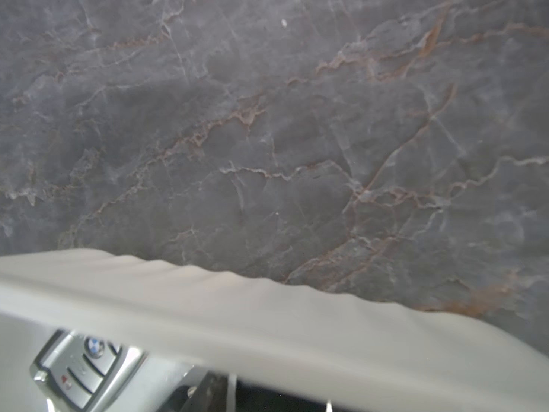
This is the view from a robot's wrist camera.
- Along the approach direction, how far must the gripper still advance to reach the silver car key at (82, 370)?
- 0.01m.
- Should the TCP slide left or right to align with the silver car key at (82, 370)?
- Left.
